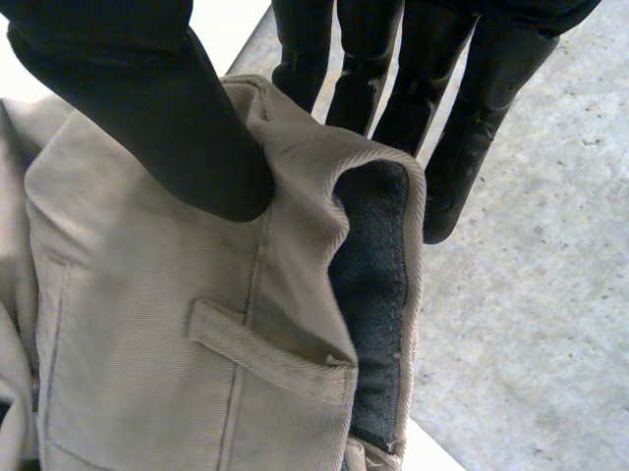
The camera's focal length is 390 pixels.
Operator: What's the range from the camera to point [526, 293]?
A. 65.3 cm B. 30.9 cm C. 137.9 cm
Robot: A. 65.3 cm
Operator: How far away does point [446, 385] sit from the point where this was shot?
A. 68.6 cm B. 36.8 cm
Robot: A. 68.6 cm
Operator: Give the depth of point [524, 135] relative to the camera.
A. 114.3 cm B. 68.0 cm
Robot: B. 68.0 cm
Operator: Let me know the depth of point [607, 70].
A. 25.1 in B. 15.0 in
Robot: A. 25.1 in
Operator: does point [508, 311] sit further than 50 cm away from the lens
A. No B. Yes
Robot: B. Yes
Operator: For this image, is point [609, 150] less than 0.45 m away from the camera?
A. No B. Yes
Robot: A. No
